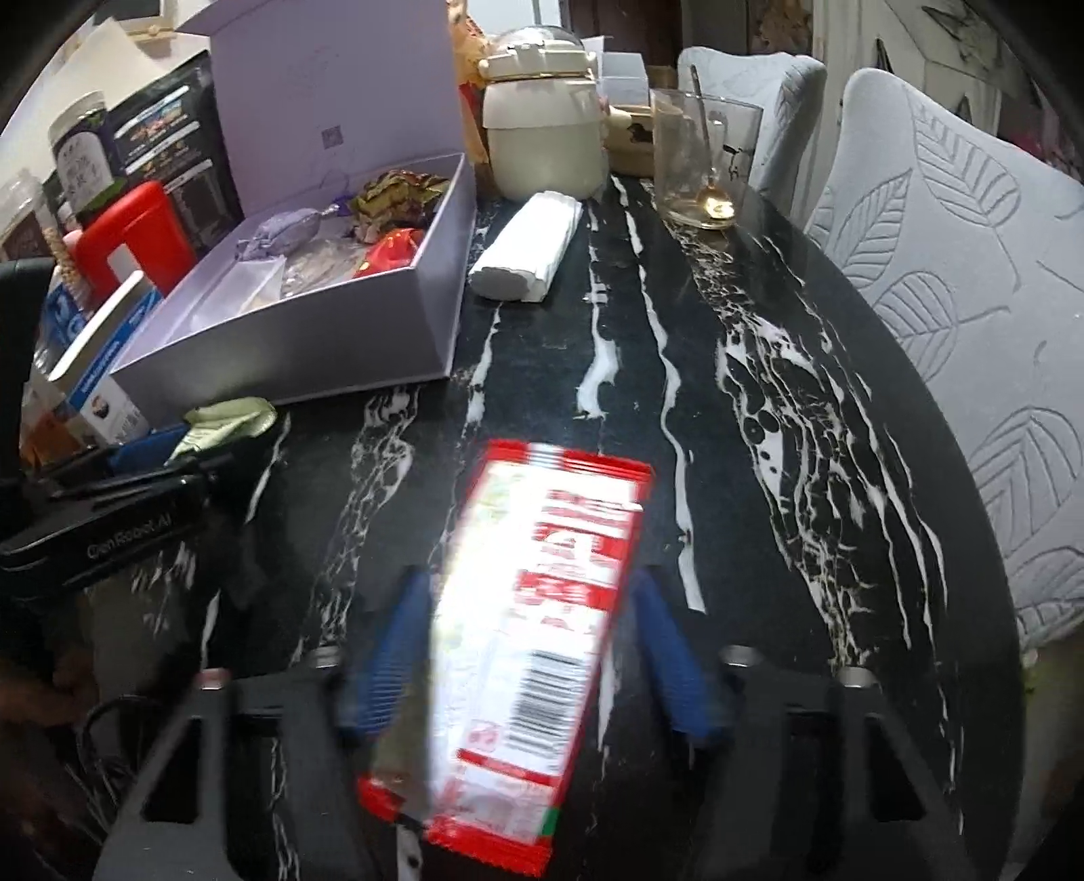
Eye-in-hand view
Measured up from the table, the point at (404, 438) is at 0 mm.
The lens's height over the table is 128 mm.
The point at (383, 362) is 15 mm above the table.
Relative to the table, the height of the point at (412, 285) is 51 mm.
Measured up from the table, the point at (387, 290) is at 51 mm.
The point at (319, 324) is 42 mm above the table.
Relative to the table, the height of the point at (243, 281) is 43 mm.
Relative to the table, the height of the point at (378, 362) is 16 mm.
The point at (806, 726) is 52 mm above the table.
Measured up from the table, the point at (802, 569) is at 0 mm.
